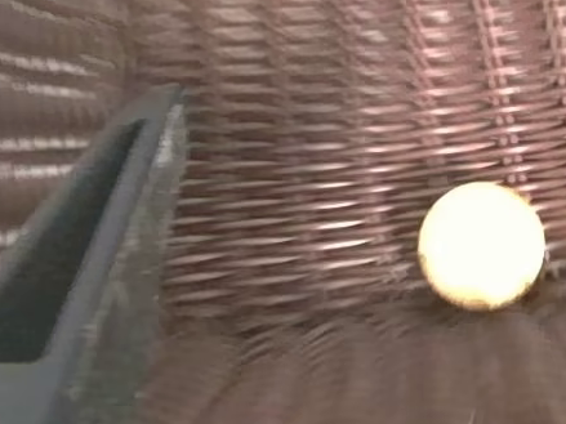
> If I'm looking through this camera, how far away is the tiny round brass-gold cylinder @ [481, 245] (cm)? Just the number.
24.8
> distance from camera to the spot at [359, 288] (cm)? Just the number.
27.1
> Where along the depth axis is the spot at [270, 231], counting from the camera (cm)? Just the number.
27.7
> Tell me the distance from the viewpoint to the spot at [547, 115]. Use cm. Just the number.
26.0
> dist the tiny round brass-gold cylinder @ [481, 245] to the spot at [504, 48] (cm)? Just the number.
6.6
> I'm checking: the spot at [504, 48] further than 15 cm from the camera?
Yes.
> Roughly how far is the spot at [170, 56] from the spot at [270, 231] in the actual scene (cm)? Just the number.
6.8
